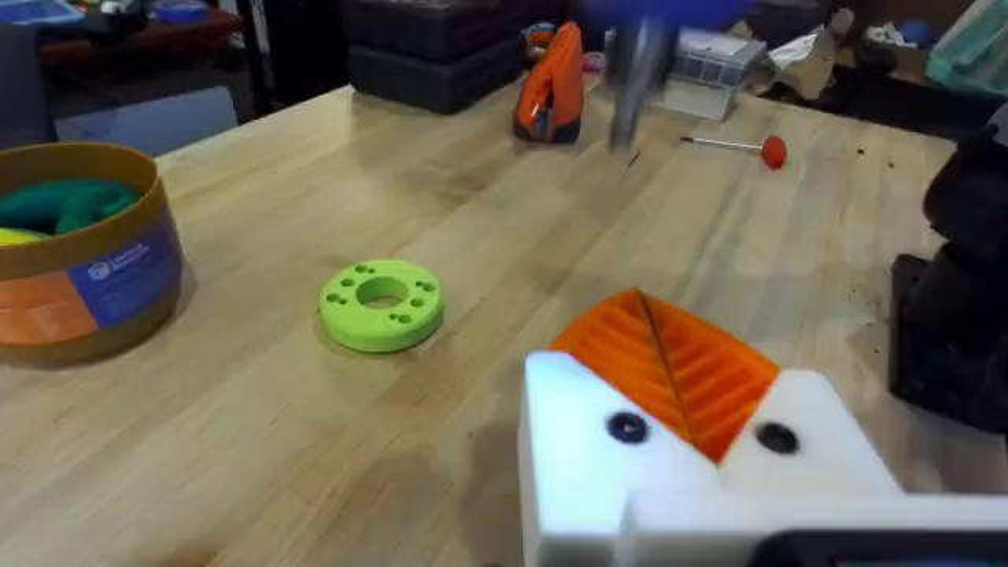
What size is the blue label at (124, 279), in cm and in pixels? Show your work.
Actual span ≈ 6.8 cm
Opposite edges: (83, 301), (178, 251)
Apparent span = √((178 - 83)² + (301 - 251)²) = 107 px
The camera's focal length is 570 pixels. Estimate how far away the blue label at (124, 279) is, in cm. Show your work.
Distance from the camera = focal length · actual span / apparent span = 570 · 6.8 / 107 = 36.2 cm
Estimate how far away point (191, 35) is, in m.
1.368
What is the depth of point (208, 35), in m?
1.401
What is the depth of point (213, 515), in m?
0.298
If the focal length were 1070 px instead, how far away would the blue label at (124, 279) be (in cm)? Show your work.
Distance from the camera = focal length · actual span / apparent span = 1070 · 6.8 / 107 = 68.0 cm
